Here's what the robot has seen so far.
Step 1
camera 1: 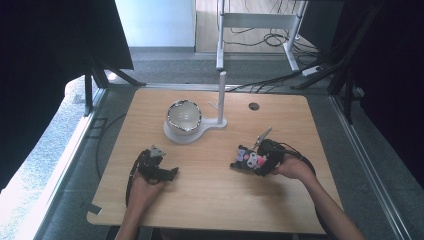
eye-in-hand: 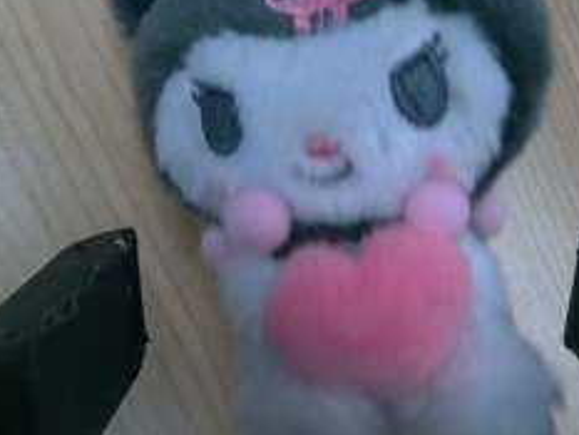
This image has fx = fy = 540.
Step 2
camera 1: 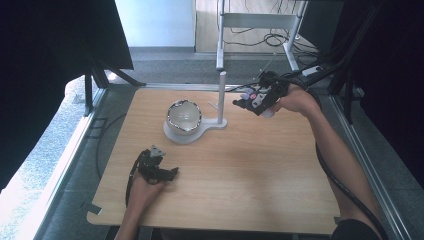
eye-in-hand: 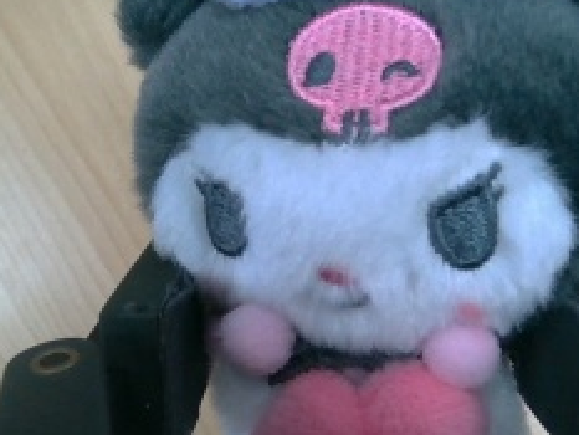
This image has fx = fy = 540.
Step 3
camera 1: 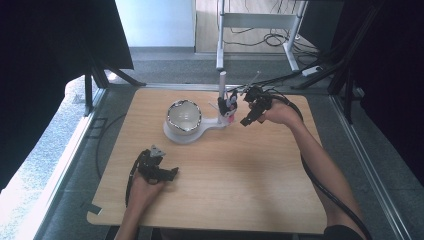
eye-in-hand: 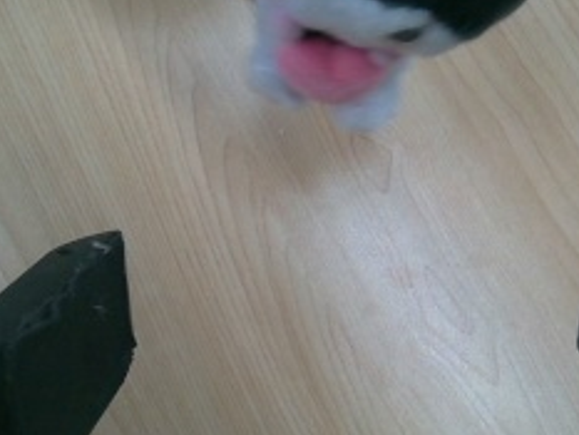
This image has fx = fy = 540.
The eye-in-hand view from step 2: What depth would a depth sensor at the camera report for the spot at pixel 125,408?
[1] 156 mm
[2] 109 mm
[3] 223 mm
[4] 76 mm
4
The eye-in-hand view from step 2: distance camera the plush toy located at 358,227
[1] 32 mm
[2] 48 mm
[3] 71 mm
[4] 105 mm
3
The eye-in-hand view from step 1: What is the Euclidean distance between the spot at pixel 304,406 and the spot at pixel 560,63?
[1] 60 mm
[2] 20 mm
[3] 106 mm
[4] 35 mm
3
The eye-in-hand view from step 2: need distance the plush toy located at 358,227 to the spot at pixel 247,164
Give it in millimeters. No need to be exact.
17 mm
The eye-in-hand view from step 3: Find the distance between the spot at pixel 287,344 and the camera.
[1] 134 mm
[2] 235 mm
2
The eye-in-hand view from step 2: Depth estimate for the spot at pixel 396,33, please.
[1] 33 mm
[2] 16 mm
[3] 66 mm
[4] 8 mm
3
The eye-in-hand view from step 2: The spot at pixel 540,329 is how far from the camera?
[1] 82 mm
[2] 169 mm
1
